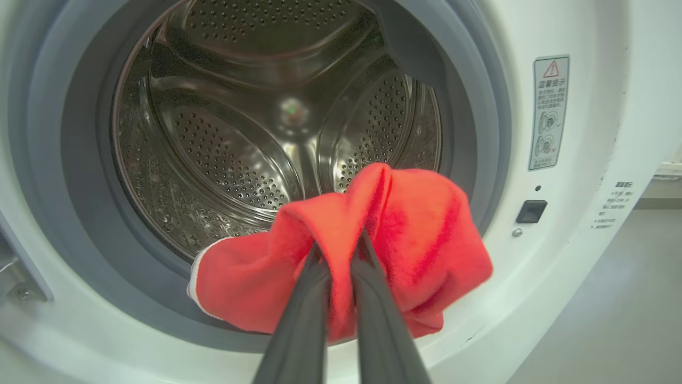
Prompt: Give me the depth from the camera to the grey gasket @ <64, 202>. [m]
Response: 0.160

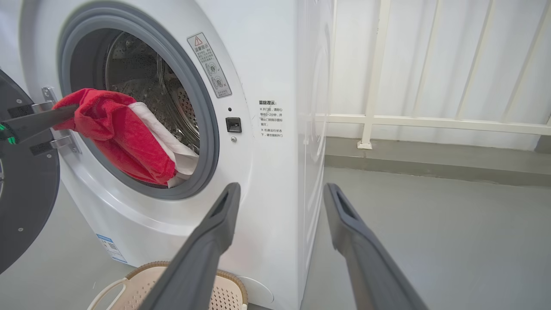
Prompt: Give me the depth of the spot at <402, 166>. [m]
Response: 1.054

